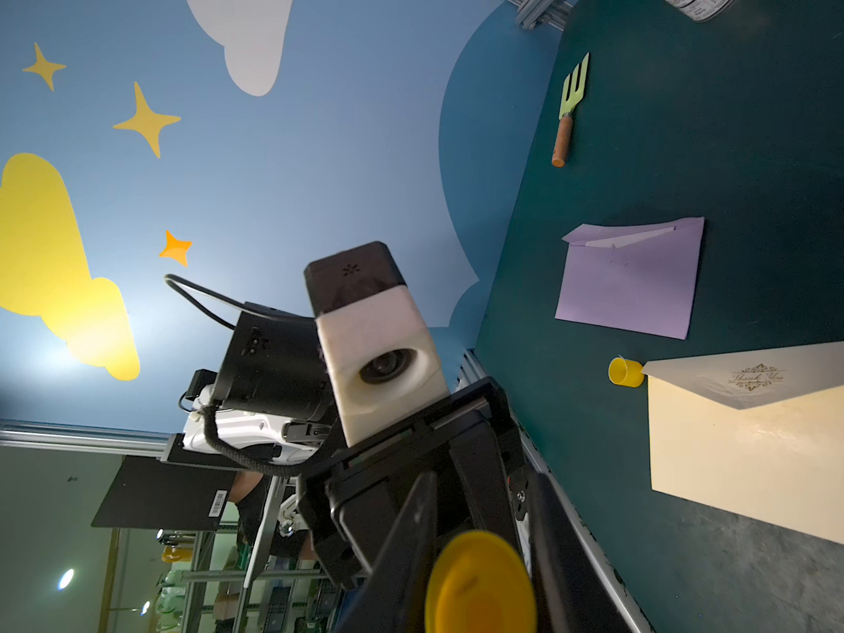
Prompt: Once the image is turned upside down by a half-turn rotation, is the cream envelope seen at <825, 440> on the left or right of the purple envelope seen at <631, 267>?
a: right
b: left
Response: b

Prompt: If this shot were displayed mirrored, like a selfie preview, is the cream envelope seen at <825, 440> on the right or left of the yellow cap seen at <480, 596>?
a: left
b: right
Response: a

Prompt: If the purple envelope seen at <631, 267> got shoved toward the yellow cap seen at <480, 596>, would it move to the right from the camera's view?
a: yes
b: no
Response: b

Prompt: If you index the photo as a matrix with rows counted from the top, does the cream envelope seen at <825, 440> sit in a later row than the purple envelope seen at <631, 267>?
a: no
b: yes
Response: b

